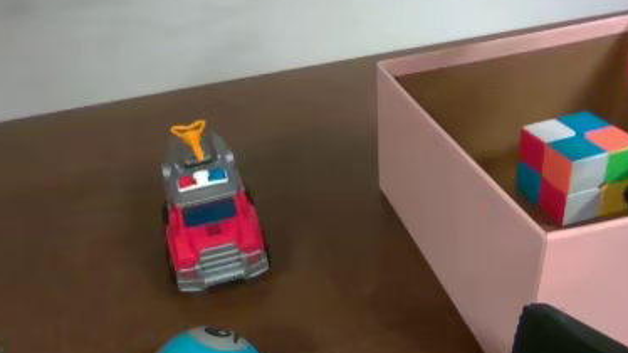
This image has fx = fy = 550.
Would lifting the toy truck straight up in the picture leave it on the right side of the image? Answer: no
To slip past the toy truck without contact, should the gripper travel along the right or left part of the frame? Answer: right
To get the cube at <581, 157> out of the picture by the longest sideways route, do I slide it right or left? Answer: left
